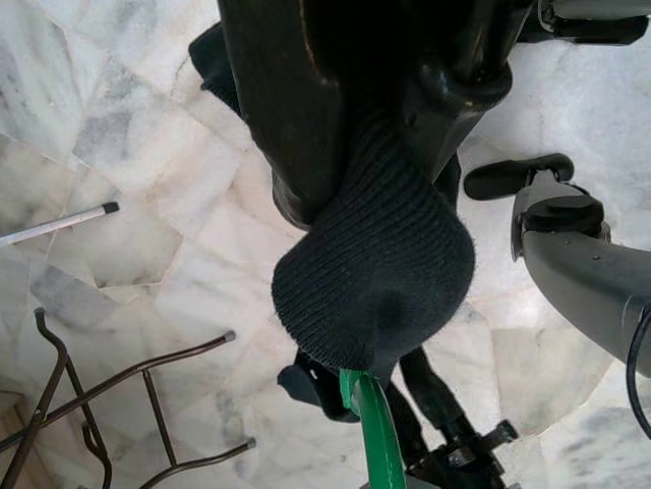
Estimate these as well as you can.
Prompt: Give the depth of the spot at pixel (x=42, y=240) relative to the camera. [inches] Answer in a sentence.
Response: From the viewpoint of this photo, the spot at pixel (x=42, y=240) is 42.1 inches away.

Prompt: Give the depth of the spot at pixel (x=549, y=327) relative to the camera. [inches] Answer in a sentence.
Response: From the viewpoint of this photo, the spot at pixel (x=549, y=327) is 35.0 inches away.

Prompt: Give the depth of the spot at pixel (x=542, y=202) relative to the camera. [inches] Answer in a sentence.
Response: From the viewpoint of this photo, the spot at pixel (x=542, y=202) is 18.0 inches away.

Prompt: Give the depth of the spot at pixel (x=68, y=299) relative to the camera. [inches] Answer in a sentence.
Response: From the viewpoint of this photo, the spot at pixel (x=68, y=299) is 44.7 inches away.

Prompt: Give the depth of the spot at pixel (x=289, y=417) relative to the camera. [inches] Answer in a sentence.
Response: From the viewpoint of this photo, the spot at pixel (x=289, y=417) is 45.8 inches away.

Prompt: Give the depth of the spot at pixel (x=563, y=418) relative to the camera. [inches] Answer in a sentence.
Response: From the viewpoint of this photo, the spot at pixel (x=563, y=418) is 38.8 inches away.

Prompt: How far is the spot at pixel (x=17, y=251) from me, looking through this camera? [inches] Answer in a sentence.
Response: From the lens, the spot at pixel (x=17, y=251) is about 43.2 inches away.

